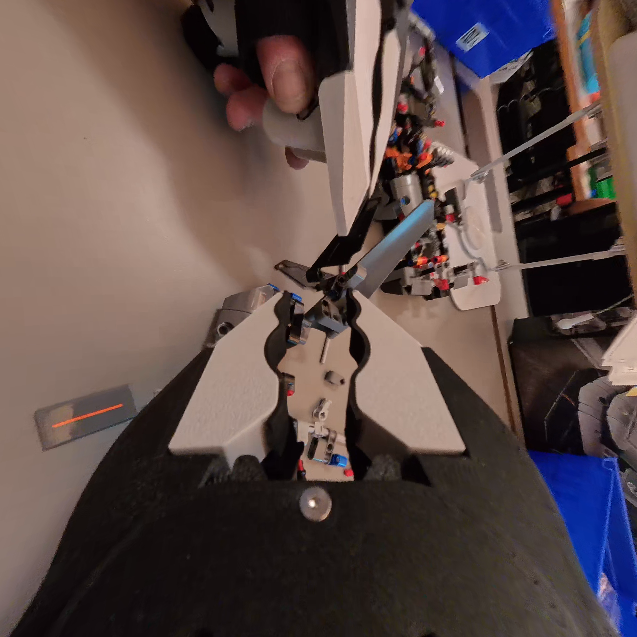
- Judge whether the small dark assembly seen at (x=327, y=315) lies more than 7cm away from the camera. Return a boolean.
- True
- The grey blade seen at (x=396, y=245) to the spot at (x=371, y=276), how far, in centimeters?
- 2.2cm
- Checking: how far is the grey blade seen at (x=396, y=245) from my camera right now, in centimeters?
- 14.8cm
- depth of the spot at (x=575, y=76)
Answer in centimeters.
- 121.8cm
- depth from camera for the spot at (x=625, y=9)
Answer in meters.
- 0.218m
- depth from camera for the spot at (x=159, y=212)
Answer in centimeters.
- 14.8cm
